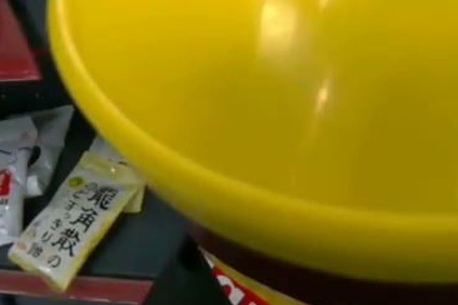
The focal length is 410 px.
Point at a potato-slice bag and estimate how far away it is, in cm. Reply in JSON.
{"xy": [58, 240], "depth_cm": 55.6}
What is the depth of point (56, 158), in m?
0.677
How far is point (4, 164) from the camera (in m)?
0.630
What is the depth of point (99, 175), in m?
0.613
